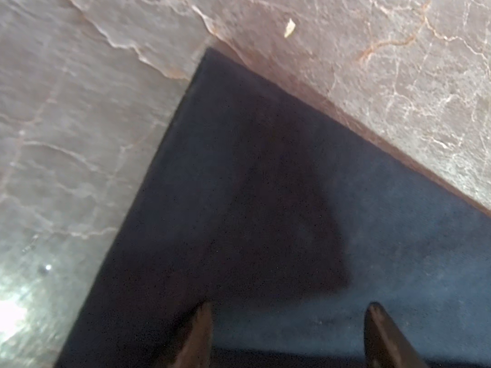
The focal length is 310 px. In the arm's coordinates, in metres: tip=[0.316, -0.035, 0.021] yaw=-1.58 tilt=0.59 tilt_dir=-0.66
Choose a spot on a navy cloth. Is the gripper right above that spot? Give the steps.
Navy cloth: at (279, 221)
Where the gripper would land: (271, 305)
Error right in the image ≈ 0.003 m
Error up in the image ≈ 0.027 m
Image right, in the arm's axes = (cos(yaw), sin(yaw)) = (cos(-1.58), sin(-1.58)) = (-0.009, -1.000)
Image up, in the arm's axes = (-sin(yaw), cos(yaw)) = (1.000, -0.009)
Move = error right × image right + error up × image up = 0.003 × (-0.009, -1.000) + 0.027 × (1.000, -0.009) = (0.027, -0.003) m
New position = tip + move = (0.316, -0.035) + (0.027, -0.003) = (0.343, -0.038) m
Distance to move = √(0.027² + (-0.003)²) = 0.027 m
Lined up (within 0.02 m)? 0.027 ≥ 0.02, so no
